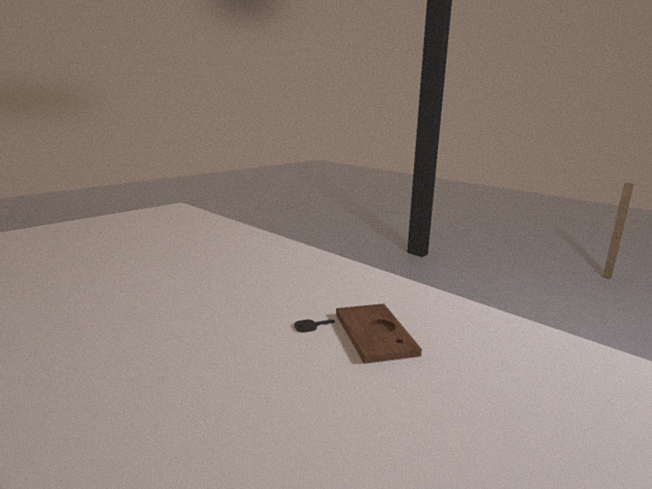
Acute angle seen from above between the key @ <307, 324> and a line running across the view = 21 deg
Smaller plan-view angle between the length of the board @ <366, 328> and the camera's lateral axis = 76 deg
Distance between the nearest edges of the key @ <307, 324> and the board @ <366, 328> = 6mm
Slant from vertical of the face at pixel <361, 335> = 90 deg
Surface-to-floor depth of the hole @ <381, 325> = 6mm
